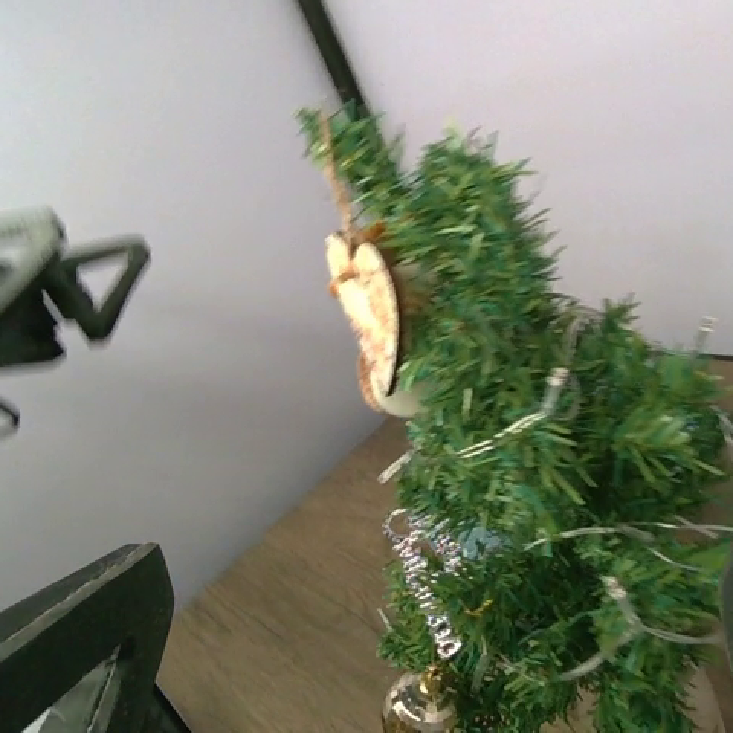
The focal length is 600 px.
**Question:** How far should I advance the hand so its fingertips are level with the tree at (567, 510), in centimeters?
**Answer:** 11.1cm

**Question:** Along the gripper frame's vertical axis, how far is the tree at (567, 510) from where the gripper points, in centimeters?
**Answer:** Down 7.4cm

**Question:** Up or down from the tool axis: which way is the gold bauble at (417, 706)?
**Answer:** Down

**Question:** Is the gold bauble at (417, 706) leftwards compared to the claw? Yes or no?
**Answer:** Yes

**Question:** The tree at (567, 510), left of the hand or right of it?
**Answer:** Right

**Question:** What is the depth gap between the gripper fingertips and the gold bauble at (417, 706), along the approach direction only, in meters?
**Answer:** 0.111m

